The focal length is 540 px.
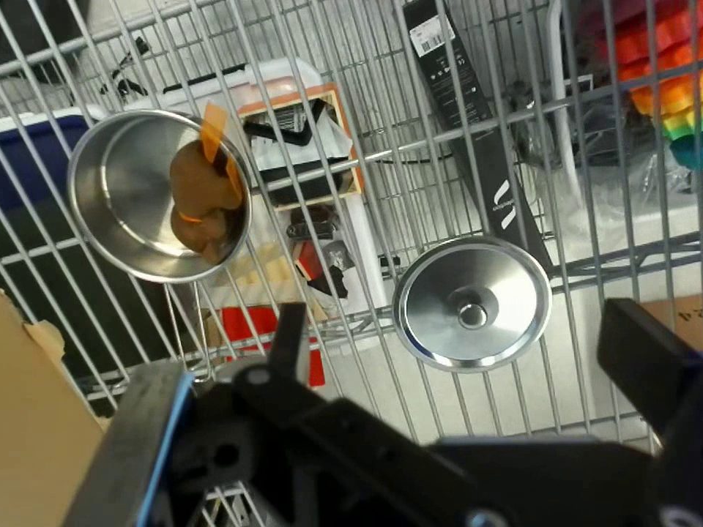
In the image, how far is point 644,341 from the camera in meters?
0.136

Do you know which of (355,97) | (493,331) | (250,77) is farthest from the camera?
(355,97)

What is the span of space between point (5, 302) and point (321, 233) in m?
0.431

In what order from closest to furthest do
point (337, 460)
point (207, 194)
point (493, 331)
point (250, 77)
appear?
point (337, 460)
point (207, 194)
point (493, 331)
point (250, 77)

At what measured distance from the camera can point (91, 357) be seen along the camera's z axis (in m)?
0.378

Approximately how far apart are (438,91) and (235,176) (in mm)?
533

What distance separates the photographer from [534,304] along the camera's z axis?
1.096 ft

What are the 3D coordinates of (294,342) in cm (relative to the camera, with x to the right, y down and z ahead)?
(-1.4, 1.9, 12.8)

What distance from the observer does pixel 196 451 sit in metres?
0.111

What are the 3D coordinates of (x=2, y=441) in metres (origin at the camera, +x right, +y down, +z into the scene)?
(-0.212, 0.109, 0.332)

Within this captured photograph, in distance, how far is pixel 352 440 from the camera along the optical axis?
87 mm

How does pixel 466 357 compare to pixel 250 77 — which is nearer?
pixel 466 357

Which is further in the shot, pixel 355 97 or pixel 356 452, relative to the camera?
pixel 355 97

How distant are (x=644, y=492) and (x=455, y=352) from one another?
280 mm

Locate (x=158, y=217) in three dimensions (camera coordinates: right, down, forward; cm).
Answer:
(-11.1, -2.6, 31.3)

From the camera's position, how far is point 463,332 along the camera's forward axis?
13.60 inches

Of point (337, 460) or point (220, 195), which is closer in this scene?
point (337, 460)

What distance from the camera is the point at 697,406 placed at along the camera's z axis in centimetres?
9.8

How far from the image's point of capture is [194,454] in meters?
0.110

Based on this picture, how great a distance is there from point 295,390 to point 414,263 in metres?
0.227

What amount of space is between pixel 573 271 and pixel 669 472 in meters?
0.287

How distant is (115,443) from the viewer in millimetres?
92

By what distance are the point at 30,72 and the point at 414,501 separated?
31.7 cm
